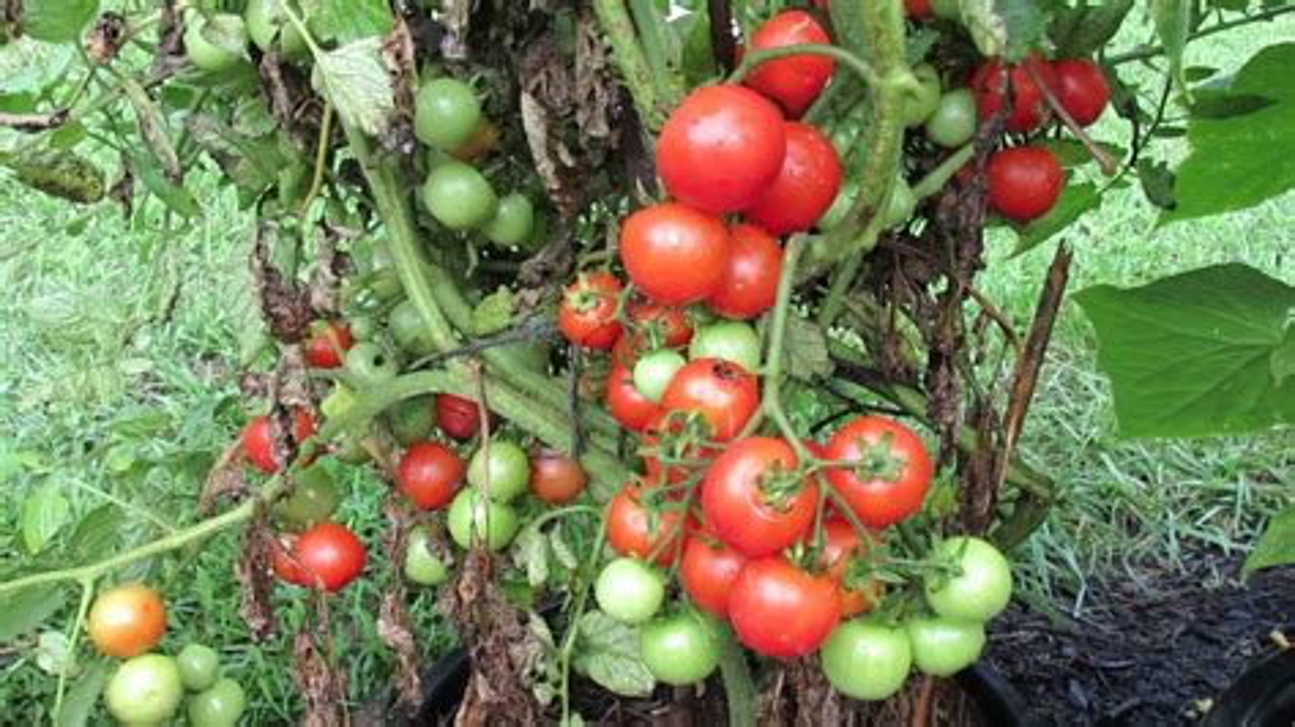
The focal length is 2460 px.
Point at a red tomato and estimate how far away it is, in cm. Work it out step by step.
Pixel: (719, 148)
Edge pixels: (670, 195), (769, 102)
Apparent size = sqrt((769 - 670)^2 + (195 - 102)^2) = 136 px
Physical size ≈ 3.7 cm
Distance from the camera = focal length * physical size / apparent size = 2460 * 3.7 / 136 = 66.9 cm
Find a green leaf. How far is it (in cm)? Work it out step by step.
Pixel: (356, 86)
Edge pixels: (337, 50), (381, 132)
Apparent size = sqrt((381 - 337)^2 + (132 - 50)^2) = 93 px
Physical size ≈ 2.7 cm
Distance from the camera = focal length * physical size / apparent size = 2460 * 2.7 / 93 = 71.4 cm
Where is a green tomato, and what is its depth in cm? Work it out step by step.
Pixel: (867, 660)
Edge pixels: (820, 654), (911, 665)
Apparent size = sqrt((911 - 820)^2 + (665 - 654)^2) = 92 px
Physical size ≈ 2.6 cm
Distance from the camera = focal length * physical size / apparent size = 2460 * 2.6 / 92 = 69.5 cm
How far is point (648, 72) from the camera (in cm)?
72.2
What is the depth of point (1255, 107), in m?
0.887
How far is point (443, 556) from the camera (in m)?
0.832
